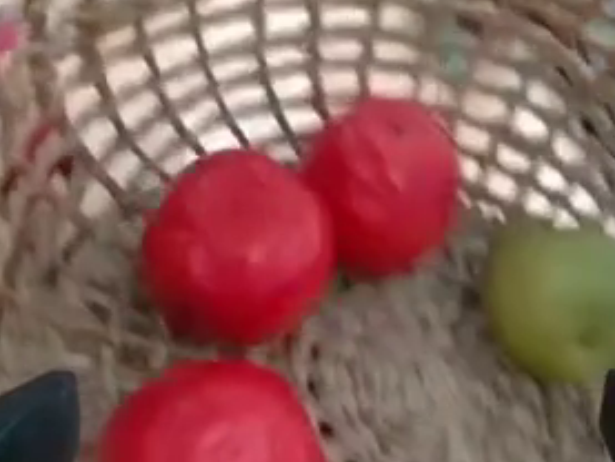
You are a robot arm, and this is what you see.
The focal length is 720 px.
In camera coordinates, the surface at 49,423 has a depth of 9.1 centimeters.
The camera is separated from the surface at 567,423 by 29.3 centimeters.
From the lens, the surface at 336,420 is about 27.6 centimeters away.
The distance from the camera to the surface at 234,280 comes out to 23.4 centimeters.
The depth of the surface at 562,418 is 29.4 centimeters.
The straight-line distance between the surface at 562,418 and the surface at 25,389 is 25.2 centimeters.
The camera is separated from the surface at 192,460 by 19.3 centimeters.
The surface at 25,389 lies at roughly 9.4 centimeters from the camera.
